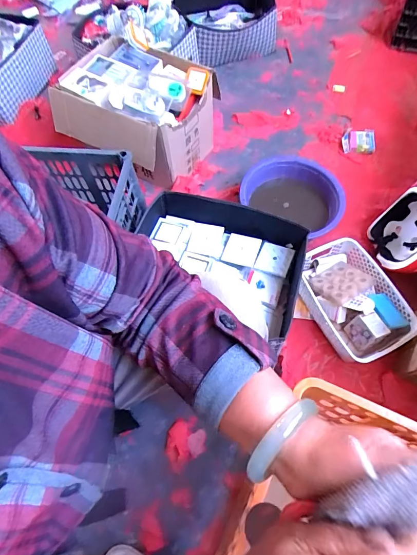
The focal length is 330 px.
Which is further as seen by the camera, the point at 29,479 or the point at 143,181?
the point at 143,181

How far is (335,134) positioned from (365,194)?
301 mm

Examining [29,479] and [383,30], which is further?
[383,30]

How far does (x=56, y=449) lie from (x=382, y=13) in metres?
2.12

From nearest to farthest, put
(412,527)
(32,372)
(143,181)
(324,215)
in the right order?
(412,527) < (32,372) < (324,215) < (143,181)

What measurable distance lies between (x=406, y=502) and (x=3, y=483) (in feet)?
0.82

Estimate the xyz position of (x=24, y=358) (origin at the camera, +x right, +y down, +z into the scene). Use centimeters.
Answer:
(-12.8, 5.7, 22.7)

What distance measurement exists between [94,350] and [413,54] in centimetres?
175.9

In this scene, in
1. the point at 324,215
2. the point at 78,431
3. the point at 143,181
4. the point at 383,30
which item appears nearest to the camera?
the point at 78,431

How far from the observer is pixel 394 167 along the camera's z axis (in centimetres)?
105.6

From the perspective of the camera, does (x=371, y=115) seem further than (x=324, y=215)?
Yes

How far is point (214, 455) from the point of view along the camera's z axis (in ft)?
2.39

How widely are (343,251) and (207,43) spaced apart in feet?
3.95

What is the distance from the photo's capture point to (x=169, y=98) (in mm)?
920

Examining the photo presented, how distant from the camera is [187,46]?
1.31 m

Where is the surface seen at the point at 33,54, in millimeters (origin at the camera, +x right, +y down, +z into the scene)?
(-772, -987, 1436)

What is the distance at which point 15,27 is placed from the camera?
1.42 meters

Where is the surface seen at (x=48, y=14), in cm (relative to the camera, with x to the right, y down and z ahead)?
(-96.0, -157.5, 194.7)

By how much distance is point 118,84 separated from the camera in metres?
0.95

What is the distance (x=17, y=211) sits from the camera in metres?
0.20

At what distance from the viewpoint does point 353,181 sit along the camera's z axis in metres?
1.08

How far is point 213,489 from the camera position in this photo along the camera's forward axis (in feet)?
2.29

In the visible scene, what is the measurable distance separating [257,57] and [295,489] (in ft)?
5.70
